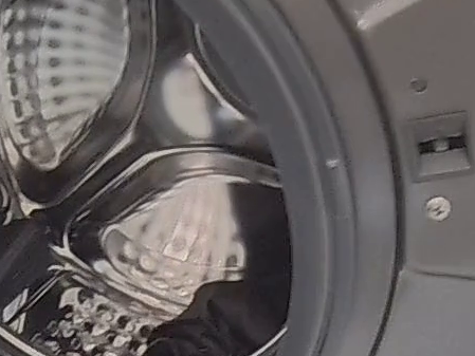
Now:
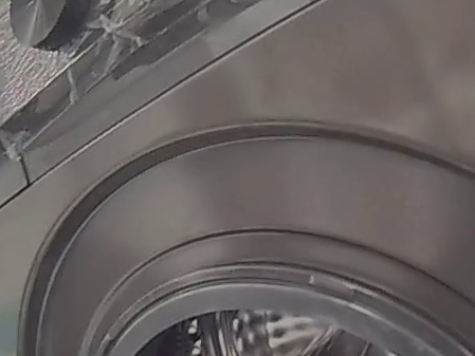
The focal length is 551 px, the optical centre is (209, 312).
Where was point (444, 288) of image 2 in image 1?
out of view
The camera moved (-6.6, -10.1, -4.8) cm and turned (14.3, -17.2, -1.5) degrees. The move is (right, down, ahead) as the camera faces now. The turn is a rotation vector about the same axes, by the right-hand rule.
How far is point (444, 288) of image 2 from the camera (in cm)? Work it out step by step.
Same point in image 1: out of view, so can't triangulate
Depth by eye ≈ 22.2 cm
